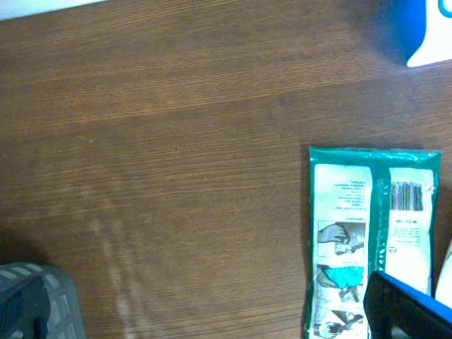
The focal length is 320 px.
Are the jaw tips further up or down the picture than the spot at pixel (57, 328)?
up
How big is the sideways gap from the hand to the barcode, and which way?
right: 21.4 centimeters
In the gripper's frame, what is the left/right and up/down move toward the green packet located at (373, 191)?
right: 17.8 centimeters; down: 9.2 centimeters
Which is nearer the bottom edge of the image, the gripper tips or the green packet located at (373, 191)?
the gripper tips
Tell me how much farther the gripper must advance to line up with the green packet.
23.4 centimeters
